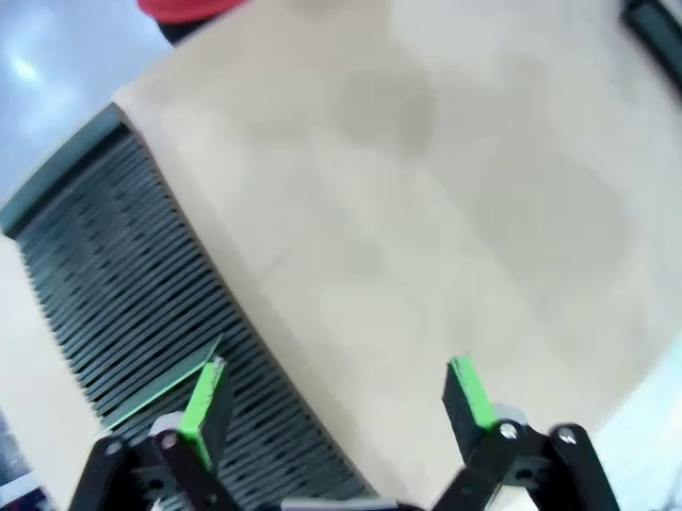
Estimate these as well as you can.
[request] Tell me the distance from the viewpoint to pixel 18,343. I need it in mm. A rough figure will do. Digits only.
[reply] 307
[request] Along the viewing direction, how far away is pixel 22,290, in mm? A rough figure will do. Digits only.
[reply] 315
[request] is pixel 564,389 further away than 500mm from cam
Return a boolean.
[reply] False
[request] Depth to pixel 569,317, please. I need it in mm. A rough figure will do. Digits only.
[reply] 323
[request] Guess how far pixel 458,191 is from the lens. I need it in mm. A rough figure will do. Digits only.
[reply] 335
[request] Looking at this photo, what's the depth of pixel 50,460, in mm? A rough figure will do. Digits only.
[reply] 291
